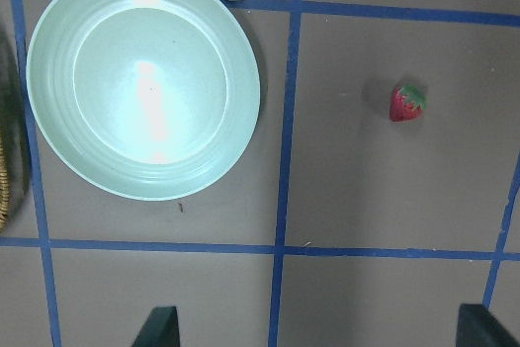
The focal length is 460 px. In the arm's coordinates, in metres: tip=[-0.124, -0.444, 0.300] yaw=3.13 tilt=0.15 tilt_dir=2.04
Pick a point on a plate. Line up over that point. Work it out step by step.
Plate: pixel (142, 71)
Where the gripper would land: (280, 140)
Error right in the image: about -0.121 m
Error up in the image: about 0.067 m
Image right, in the arm's axes = (cos(yaw), sin(yaw)) = (cos(3.13), sin(3.13)) = (-1.000, 0.012)
Image up, in the arm's axes = (-sin(yaw), cos(yaw)) = (-0.012, -1.000)
Move = error right * image right + error up * image up = -0.121 * (-1.000, 0.012) + 0.067 * (-0.012, -1.000) = (0.120, -0.068) m
Goal = tip + move = (-0.124, -0.444) + (0.120, -0.068) = (-0.004, -0.512) m
Length of the move = sqrt(0.120^2 + (-0.068)^2) = 0.138 m
Lined up already (within 0.02 m)? 0.138 >= 0.02, so no
